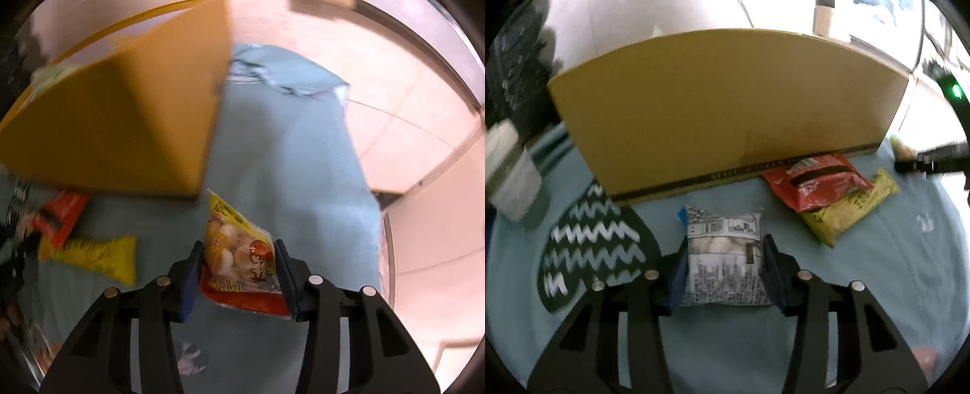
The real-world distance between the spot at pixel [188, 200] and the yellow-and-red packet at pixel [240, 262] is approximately 7 centimeters.
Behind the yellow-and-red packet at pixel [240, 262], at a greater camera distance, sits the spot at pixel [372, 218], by 3 centimeters.
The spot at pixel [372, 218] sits 13 centimeters from the camera.
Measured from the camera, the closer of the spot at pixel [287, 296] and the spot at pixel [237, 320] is the spot at pixel [287, 296].
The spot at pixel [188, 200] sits 14 centimeters from the camera.
